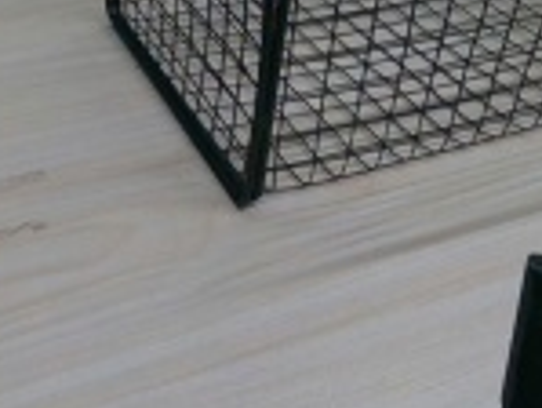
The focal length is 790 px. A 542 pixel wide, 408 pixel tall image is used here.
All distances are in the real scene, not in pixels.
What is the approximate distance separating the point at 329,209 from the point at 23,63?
15.1cm

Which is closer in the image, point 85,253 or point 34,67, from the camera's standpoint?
point 85,253

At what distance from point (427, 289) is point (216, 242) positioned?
0.07 metres

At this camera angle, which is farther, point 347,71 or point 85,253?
point 347,71

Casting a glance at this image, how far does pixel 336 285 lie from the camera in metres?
0.25

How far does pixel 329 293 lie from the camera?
244 millimetres

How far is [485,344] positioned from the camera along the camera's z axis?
23.4 cm

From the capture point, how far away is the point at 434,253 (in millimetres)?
261

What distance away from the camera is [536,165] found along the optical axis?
29.9 centimetres

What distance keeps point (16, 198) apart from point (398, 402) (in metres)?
0.14

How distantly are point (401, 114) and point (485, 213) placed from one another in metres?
0.05

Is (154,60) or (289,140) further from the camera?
(154,60)

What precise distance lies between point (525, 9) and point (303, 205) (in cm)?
18.0

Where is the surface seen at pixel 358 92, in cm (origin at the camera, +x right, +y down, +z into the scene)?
(3.3, -4.4, 32.8)

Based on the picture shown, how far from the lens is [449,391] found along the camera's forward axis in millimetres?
220

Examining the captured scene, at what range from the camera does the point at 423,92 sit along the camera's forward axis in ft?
1.09

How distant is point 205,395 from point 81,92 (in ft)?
0.51

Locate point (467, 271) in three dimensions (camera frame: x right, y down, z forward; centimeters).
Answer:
(5.9, 2.1, 25.6)

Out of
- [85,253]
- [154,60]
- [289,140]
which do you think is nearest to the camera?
[85,253]

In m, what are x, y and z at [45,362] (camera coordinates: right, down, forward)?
(-0.063, 0.044, 0.214)

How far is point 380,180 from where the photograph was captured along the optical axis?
28.7 centimetres

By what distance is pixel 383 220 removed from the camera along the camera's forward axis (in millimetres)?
272

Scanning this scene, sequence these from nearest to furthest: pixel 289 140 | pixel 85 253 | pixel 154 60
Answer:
pixel 85 253 → pixel 289 140 → pixel 154 60
